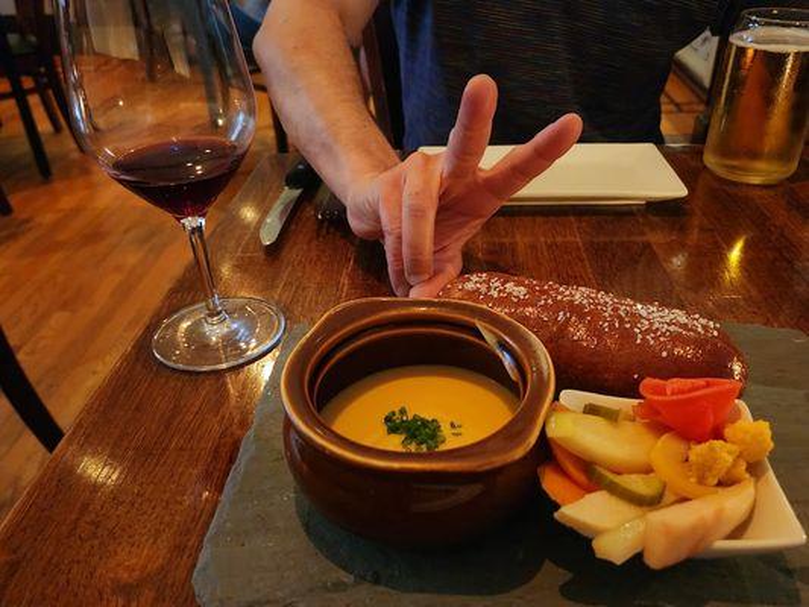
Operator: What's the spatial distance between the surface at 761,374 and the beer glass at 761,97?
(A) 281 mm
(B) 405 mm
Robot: (A) 281 mm
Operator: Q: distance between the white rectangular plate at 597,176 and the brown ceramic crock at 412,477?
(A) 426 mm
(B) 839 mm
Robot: (A) 426 mm
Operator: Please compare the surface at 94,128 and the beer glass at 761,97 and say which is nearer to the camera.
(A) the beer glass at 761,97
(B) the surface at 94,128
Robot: (B) the surface at 94,128
